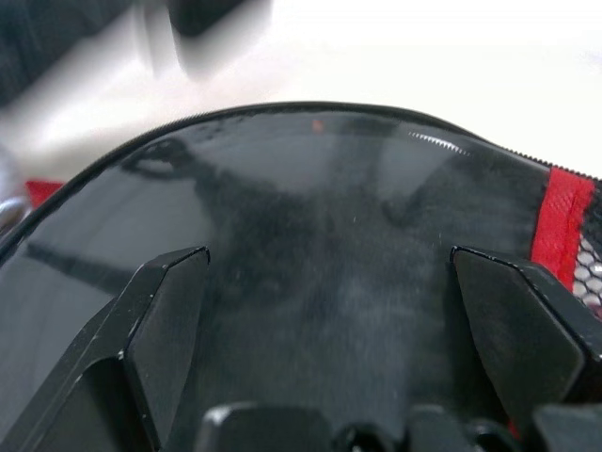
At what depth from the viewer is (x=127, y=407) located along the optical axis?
6.1cm

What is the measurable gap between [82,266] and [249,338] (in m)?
0.059

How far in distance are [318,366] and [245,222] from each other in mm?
51

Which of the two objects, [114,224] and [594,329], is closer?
[594,329]

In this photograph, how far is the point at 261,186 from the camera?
0.130 meters

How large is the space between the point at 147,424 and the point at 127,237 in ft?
0.235

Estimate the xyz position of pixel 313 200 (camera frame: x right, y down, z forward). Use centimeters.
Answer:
(0.4, -0.9, 12.5)

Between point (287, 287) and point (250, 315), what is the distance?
0.013m

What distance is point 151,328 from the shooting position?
6.6cm

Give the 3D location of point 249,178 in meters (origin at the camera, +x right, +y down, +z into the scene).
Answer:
(-0.018, -0.017, 0.132)

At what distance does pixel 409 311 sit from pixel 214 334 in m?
0.052

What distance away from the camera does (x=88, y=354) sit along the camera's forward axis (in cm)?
5.8

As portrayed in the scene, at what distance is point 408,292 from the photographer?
0.104 meters

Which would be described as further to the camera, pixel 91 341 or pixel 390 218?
pixel 390 218

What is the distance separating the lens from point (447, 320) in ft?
0.321

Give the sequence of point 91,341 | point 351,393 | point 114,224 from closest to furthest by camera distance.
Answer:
1. point 91,341
2. point 351,393
3. point 114,224

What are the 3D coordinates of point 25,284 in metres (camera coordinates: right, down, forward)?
(-0.082, 0.017, 0.108)

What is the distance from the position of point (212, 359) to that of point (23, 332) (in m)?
0.053

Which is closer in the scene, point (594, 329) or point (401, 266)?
point (594, 329)

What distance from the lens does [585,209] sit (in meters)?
0.106

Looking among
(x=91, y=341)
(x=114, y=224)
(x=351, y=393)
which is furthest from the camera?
(x=114, y=224)

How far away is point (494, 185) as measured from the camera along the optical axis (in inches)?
4.74

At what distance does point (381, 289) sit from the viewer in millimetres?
105
